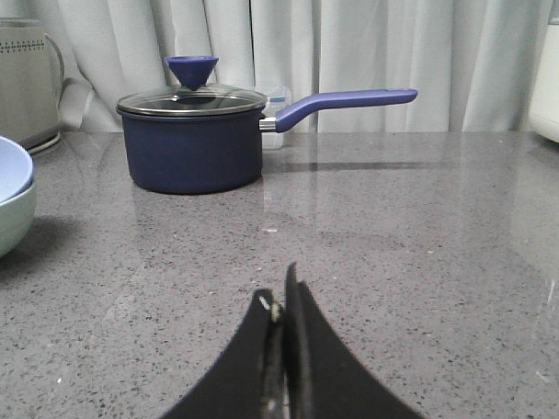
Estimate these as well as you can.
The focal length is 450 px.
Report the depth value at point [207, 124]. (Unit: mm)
459 millimeters
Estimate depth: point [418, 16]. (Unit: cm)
65.2 centimeters
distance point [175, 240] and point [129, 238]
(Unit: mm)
42 millimeters
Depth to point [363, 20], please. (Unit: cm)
68.2 centimeters
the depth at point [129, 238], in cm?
38.9 centimeters
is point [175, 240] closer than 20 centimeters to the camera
No
